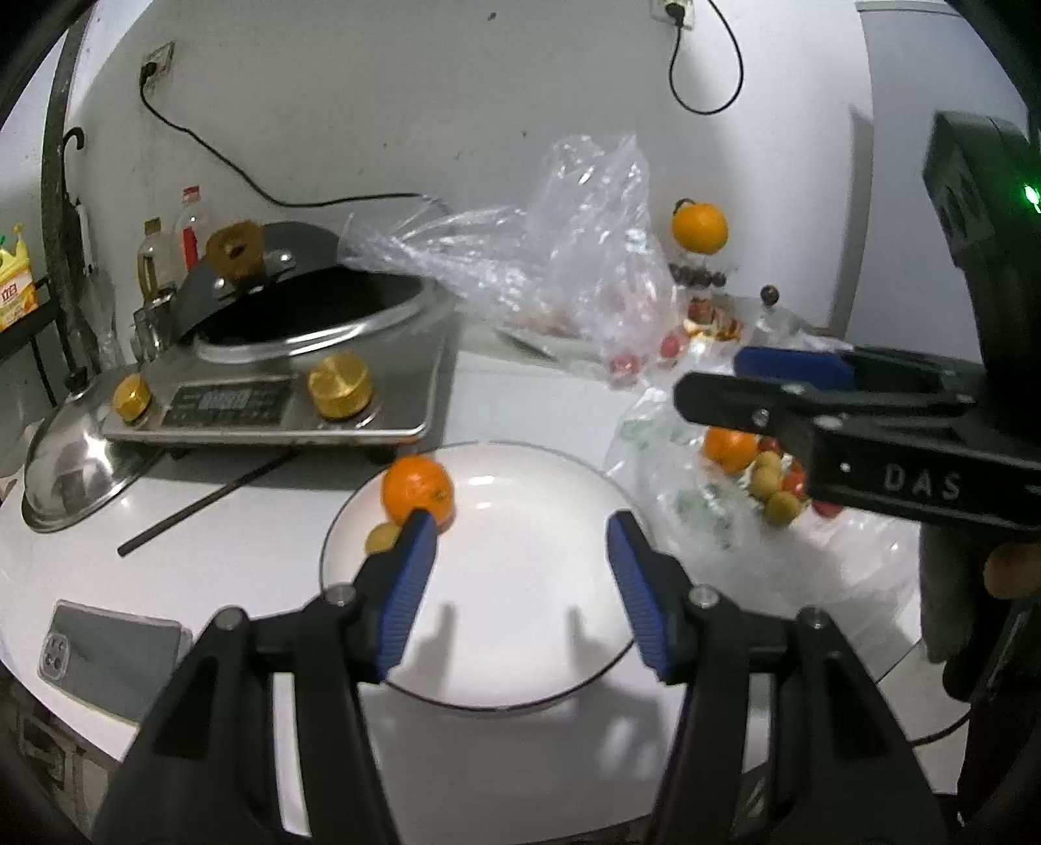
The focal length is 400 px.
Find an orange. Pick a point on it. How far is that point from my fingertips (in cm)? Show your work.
Where the fingertips would meet: pixel (517, 523), depth ≈ 13.1 cm
Orange: pixel (414, 482), depth ≈ 21.3 cm
Ahead = object depth − fingertip depth = 21.3 − 13.1 = 8.2 cm
Right of the fingertips ≈ -5.7 cm
Down from the fingertips ≈ 0.0 cm
Total distance = √(ahead² + right² + down²) = √(8.2² + (-5.7)² + 0.0²) = 10.0 cm
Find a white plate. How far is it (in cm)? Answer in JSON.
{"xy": [522, 617], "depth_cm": 18.7}
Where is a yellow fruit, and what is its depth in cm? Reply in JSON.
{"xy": [764, 485], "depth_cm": 25.5}
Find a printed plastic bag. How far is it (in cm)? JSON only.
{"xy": [572, 274], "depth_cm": 37.8}
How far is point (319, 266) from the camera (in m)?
0.38
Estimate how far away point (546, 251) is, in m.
0.35
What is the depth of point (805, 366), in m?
0.14
